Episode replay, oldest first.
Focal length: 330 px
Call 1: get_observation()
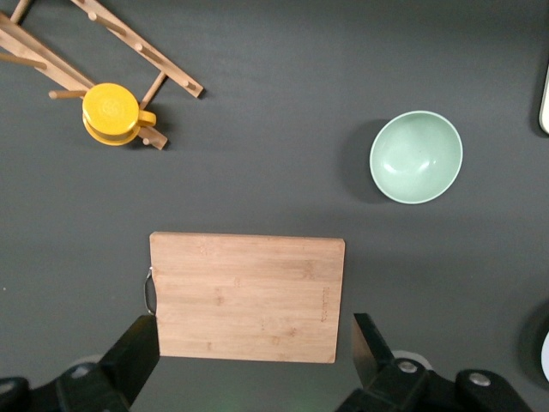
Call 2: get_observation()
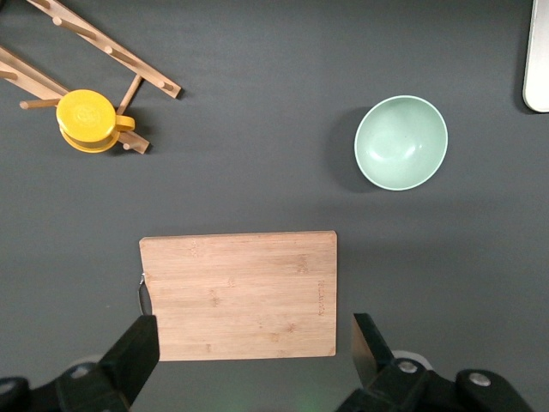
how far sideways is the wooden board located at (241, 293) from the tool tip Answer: I'd say 0.052 metres left.
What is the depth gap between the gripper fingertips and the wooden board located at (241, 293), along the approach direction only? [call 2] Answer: Roughly 0.406 metres.
